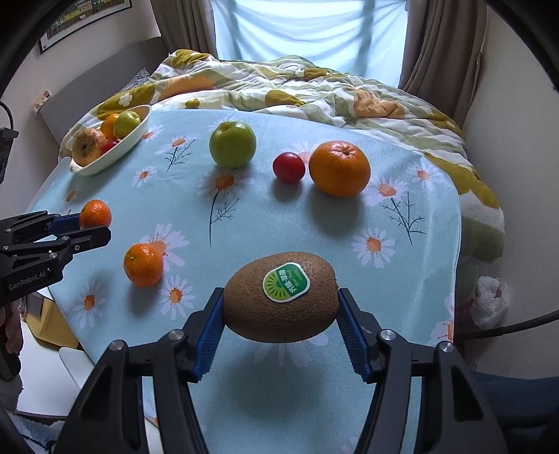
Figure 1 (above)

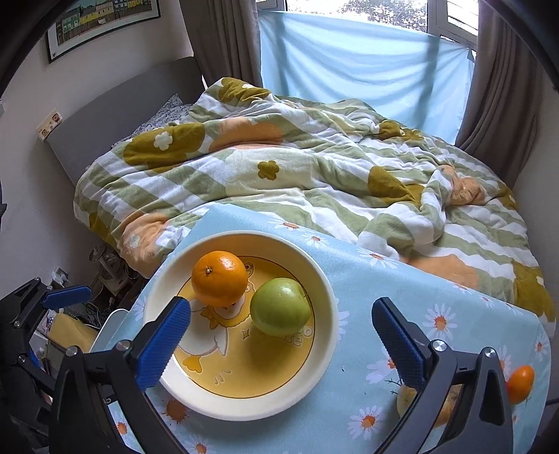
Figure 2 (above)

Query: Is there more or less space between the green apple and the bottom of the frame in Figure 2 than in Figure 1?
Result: Less.
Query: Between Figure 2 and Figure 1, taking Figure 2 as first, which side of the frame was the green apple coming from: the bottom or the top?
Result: The bottom.
